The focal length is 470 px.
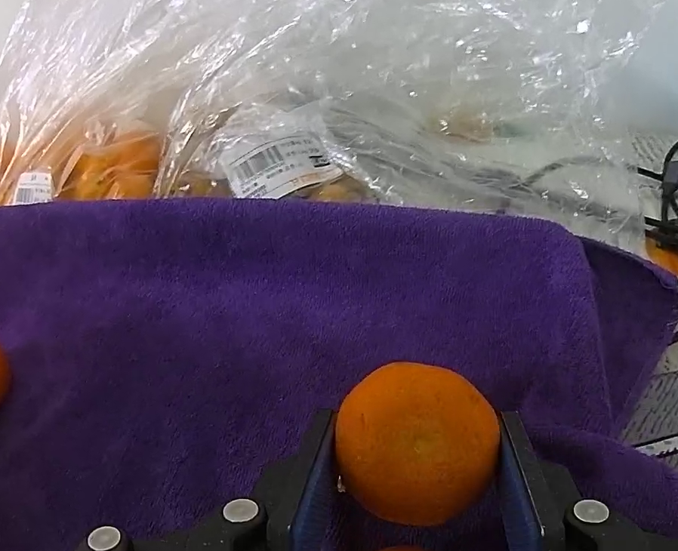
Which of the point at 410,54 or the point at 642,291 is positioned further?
the point at 410,54

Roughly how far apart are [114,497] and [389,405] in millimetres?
113

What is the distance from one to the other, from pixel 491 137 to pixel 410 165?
65 millimetres

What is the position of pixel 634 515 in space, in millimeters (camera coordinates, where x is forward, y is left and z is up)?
(81, -66, -55)

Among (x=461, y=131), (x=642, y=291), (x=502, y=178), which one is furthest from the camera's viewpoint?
(x=461, y=131)

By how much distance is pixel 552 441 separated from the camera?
0.106 meters

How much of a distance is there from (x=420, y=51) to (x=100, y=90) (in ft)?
0.675

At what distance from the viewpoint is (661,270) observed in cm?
14.7

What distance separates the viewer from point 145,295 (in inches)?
8.18

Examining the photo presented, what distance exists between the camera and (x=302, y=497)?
0.081 meters

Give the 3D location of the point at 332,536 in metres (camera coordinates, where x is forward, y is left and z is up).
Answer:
(0.122, 0.004, -0.076)

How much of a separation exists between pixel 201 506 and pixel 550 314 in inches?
5.27

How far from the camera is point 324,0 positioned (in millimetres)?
220

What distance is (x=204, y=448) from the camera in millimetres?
151

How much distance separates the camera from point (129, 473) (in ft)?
0.481

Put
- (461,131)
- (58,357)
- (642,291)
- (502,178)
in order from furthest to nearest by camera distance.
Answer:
(461,131) → (502,178) → (58,357) → (642,291)

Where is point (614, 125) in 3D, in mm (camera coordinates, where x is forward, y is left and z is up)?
(213, -146, 85)

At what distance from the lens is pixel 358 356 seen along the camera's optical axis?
0.168 m

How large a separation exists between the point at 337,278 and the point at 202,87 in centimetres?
16.0

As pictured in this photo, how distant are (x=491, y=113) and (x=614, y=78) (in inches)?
2.90

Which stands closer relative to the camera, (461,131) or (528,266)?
(528,266)

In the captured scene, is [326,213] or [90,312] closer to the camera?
[326,213]

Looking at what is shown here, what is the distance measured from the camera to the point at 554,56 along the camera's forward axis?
20.1cm
